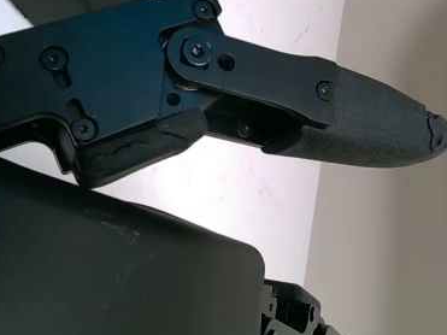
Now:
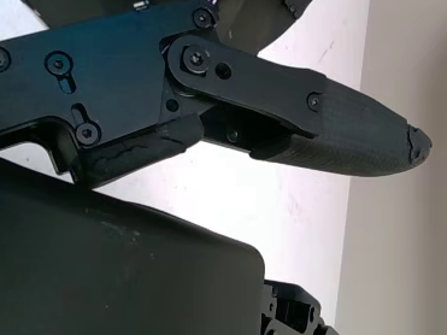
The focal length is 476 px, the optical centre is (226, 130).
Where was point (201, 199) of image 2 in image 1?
[172, 180]
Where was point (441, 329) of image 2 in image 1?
[403, 307]
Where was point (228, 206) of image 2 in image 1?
[198, 188]
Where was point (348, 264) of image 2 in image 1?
[317, 244]
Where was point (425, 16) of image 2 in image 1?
[401, 2]
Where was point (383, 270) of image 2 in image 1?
[350, 250]
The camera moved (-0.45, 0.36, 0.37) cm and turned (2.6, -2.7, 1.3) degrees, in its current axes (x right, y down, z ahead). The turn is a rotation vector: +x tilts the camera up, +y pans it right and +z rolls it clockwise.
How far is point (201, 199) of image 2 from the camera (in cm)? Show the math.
Match in image 1: (172, 180)
Lens distortion: small
With the camera's turn undone = (172, 180) rotated by (-2.6, 2.7, -1.3) degrees = (196, 203)
Disparity in x = 196 − 201 = -5 px, too small to triangulate
Depth ≈ 34.9 cm
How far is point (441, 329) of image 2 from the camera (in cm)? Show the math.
Match in image 1: (403, 307)
Lens distortion: small
With the camera's turn undone = (403, 307) rotated by (-2.6, 2.7, -1.3) degrees = (437, 331)
Disparity in x = 437 − 441 = -4 px, too small to triangulate
Depth ≈ 61.8 cm
